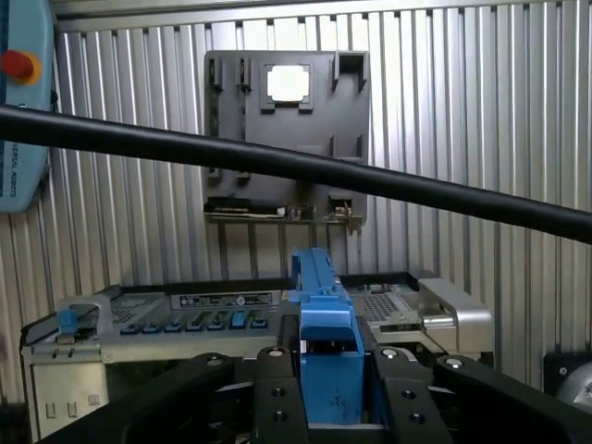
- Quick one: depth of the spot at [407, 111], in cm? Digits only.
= 46.0
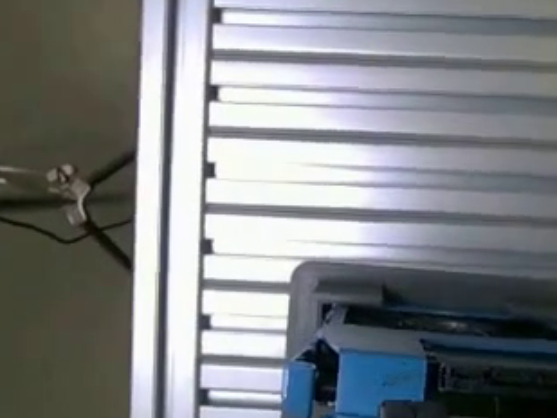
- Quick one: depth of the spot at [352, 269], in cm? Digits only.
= 36.4
